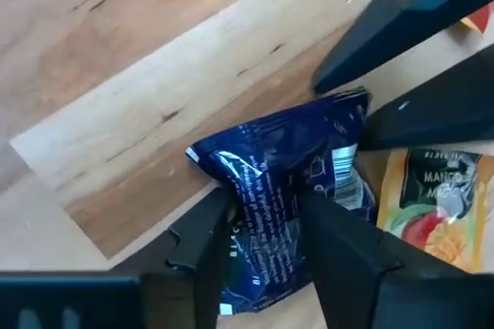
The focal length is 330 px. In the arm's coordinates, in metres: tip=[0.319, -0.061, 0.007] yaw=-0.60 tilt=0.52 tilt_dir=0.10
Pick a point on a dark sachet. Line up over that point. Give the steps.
Dark sachet: pixel (282, 155)
Going straight down, the gripper lands at: (269, 206)
Error right in the picture ~ 0.000 m
Error up in the picture ~ 0.017 m
Picture right, in the arm's axes = (cos(yaw), sin(yaw)) = (cos(-0.60), sin(-0.60)) = (0.825, -0.565)
Picture up, in the arm's axes = (-sin(yaw), cos(yaw)) = (0.565, 0.825)
Move = error right * picture right + error up * picture up = 0.000 * (0.825, -0.565) + 0.017 * (0.565, 0.825) = (0.010, 0.014) m
New position = tip + move = (0.319, -0.061) + (0.010, 0.014) = (0.329, -0.047) m
Length of the move = sqrt(0.010**2 + 0.014**2) = 0.017 m
Lined up to begin with (within 0.02 m)? 0.017 < 0.02, so yes
